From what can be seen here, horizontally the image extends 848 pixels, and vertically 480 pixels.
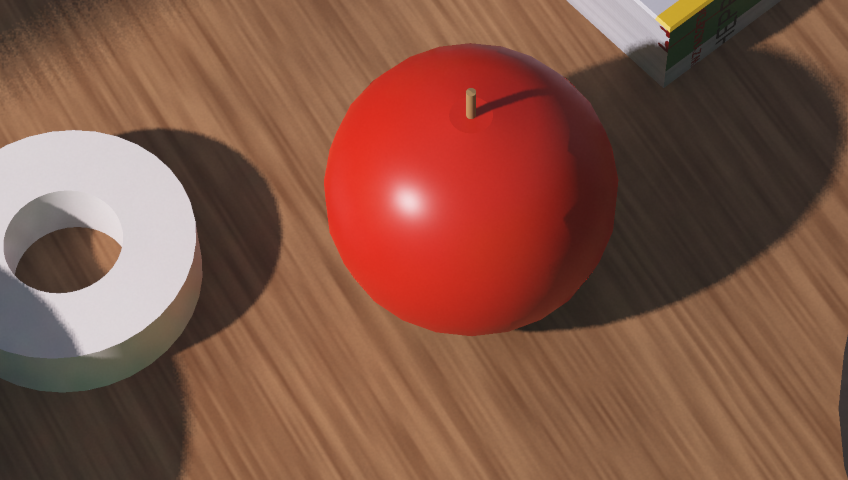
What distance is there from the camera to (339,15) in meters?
0.736

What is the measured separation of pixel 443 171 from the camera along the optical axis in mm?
627

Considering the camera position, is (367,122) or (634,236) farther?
(634,236)

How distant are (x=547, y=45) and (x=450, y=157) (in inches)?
4.38

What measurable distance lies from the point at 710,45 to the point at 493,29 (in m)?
0.063

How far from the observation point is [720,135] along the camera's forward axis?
2.339 feet

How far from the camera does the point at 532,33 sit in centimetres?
73.2

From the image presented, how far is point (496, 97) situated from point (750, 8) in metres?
0.120

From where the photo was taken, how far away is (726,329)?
26.81 inches

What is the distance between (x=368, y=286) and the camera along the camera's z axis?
0.652 meters

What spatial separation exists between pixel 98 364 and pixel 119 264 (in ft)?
0.091

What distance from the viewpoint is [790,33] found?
0.731 m

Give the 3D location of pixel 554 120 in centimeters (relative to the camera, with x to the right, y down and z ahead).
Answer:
(3.3, -3.0, 63.8)

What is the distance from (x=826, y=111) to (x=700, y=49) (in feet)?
0.130

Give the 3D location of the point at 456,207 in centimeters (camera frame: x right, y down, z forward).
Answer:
(0.8, -0.8, 62.6)

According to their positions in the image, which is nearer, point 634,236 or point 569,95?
point 569,95

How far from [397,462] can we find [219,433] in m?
0.048

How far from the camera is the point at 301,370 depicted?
677 mm

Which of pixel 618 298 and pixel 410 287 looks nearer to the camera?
pixel 410 287

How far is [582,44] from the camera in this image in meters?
0.730

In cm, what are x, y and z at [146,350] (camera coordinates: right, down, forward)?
(-7.3, 2.9, 67.1)
